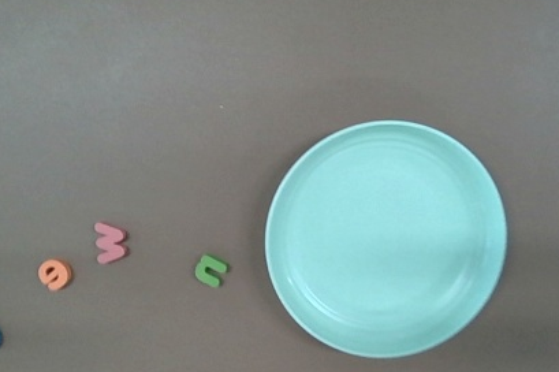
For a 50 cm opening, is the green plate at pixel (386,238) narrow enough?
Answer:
Yes
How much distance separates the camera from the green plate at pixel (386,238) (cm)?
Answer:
46 cm from the camera.
